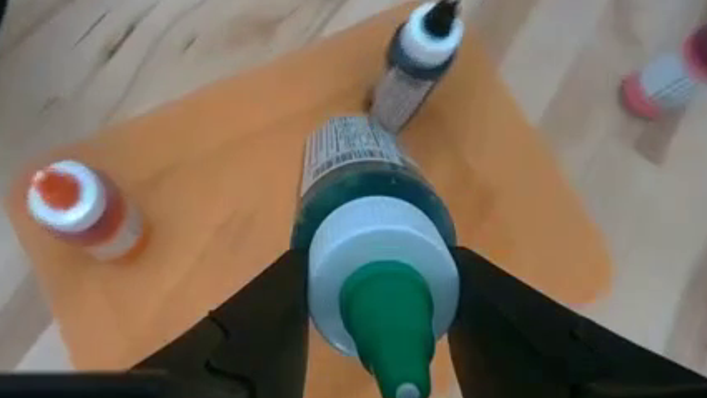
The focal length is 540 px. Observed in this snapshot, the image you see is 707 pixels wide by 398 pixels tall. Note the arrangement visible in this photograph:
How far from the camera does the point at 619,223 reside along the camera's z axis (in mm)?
369

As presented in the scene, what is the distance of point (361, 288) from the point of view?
9.0 centimetres

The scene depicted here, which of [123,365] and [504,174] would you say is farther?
[504,174]

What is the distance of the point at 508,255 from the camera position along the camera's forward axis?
13.69 inches

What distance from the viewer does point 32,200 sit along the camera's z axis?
210 millimetres

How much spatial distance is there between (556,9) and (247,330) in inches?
15.93

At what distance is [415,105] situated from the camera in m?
0.316

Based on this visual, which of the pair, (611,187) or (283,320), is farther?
(611,187)

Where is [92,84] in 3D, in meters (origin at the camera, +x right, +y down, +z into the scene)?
(-0.163, -0.072, 0.327)

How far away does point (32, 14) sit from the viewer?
0.330 metres

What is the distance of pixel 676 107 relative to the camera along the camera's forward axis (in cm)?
40.2

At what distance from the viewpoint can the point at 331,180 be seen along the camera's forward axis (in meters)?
0.120

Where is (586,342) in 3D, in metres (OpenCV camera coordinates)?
(0.029, 0.018, 0.068)

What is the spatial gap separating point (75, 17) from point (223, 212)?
0.161 m

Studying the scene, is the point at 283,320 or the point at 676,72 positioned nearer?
the point at 283,320

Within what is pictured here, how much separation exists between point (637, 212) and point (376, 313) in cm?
34.5
